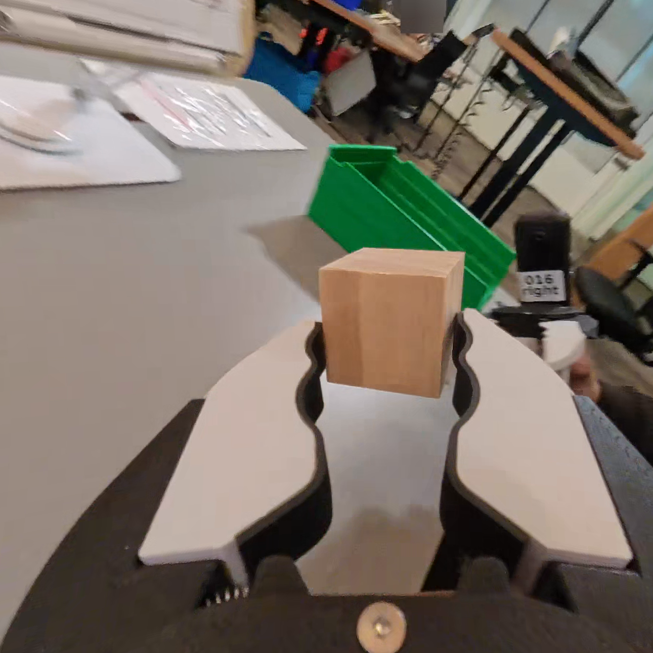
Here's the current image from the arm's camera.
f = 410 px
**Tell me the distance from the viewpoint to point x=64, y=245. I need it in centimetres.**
It's roughly 38 centimetres from the lens.

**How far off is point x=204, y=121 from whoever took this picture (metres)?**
That's 0.66 metres.

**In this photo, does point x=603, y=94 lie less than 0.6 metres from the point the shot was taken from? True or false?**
false

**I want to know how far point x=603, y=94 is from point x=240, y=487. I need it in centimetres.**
About 197 centimetres apart.

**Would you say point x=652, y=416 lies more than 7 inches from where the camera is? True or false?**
true

